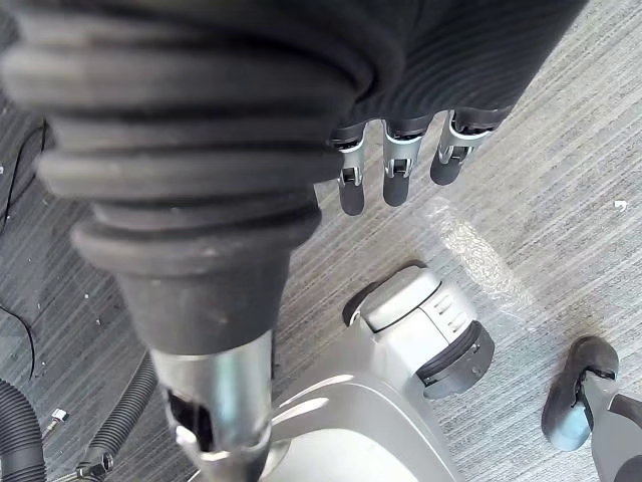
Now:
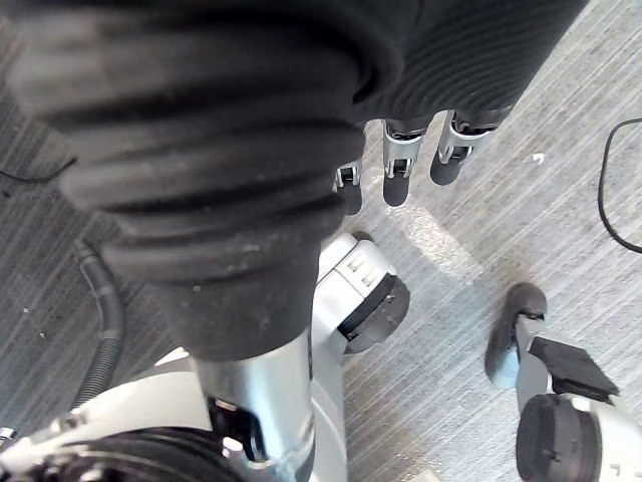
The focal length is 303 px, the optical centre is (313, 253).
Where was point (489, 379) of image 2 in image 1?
[545, 436]
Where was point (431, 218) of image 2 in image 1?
[495, 255]
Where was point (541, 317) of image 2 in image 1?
[611, 377]
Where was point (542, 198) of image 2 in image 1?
[621, 248]
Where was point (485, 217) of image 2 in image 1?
[555, 261]
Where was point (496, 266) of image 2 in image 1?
[563, 315]
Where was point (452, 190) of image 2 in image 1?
[521, 228]
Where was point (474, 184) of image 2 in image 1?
[547, 225]
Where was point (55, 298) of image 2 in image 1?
[116, 289]
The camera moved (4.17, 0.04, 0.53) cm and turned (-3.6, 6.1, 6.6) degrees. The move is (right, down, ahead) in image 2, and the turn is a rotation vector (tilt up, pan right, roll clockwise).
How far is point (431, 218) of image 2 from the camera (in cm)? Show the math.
Same point in image 1: (495, 255)
Lens distortion: small
Without the rotation = (495, 255) rotated by (3.6, -6.1, -6.6) degrees = (452, 218)
Parallax in x = 452 − 431 = 21 px
Pixels from centre = 452 − 313 = 139 px
Depth = (focal length × move right − pixels from centre × move ahead) ÷ parallax = (303 × 4.17 − 139 × 0.53) ÷ 21 = (1263.51 − 73.67) ÷ 21 = 1189.84 ÷ 21 = 56.7 cm
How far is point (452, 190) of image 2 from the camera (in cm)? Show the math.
Same point in image 1: (521, 228)
Lens distortion: small
Without the rotation = (521, 228) rotated by (3.6, -6.1, -6.6) degrees = (473, 190)
Parallax in x = 473 − 452 = 21 px
Pixels from centre = 473 − 313 = 160 px
Depth = (focal length × move right − pixels from centre × move ahead) ÷ parallax = (303 × 4.17 − 160 × 0.53) ÷ 21 = (1263.51 − 84.8) ÷ 21 = 1178.71 ÷ 21 = 56.1 cm
